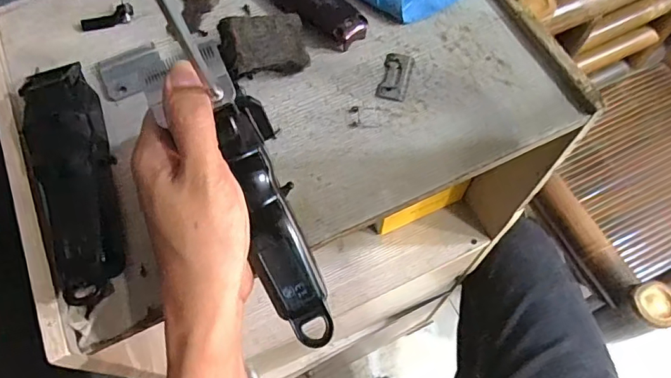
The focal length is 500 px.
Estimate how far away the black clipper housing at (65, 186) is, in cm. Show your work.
Endpoints: (49, 69), (103, 299)
True size ≈ 15.3 cm
Apparent size = sqrt((103 - 49)^2 + (299 - 69)^2) = 236 px
Distance from the camera = focal length * true size / apparent size = 500 * 15.3 / 236 = 32.4 cm
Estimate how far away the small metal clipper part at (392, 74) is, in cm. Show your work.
Endpoints: (401, 54), (388, 100)
True size ≈ 3.6 cm
Apparent size = sqrt((401 - 388)^2 + (100 - 54)^2) = 48 px
Distance from the camera = focal length * true size / apparent size = 500 * 3.6 / 48 = 37.5 cm
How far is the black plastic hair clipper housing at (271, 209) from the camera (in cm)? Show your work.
Endpoints: (229, 102), (312, 347)
True size ≈ 15.9 cm
Apparent size = sqrt((312 - 229)^2 + (347 - 102)^2) = 259 px
Distance from the camera = focal length * true size / apparent size = 500 * 15.9 / 259 = 30.7 cm
